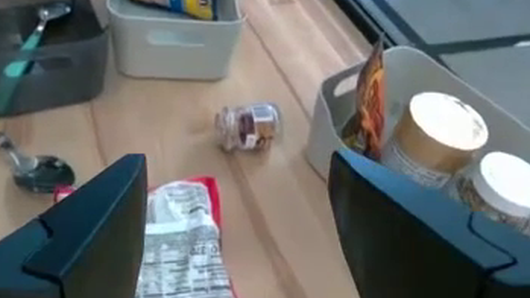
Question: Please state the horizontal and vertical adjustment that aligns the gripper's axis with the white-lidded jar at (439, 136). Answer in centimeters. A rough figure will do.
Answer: right by 16, down by 9

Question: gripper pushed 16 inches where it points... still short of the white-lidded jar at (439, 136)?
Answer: no

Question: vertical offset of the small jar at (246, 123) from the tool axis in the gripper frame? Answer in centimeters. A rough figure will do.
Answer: down by 12

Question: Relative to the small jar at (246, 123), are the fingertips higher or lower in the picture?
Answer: lower

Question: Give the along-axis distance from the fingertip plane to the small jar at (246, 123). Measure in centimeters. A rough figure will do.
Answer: 31

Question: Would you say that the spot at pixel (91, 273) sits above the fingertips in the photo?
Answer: no

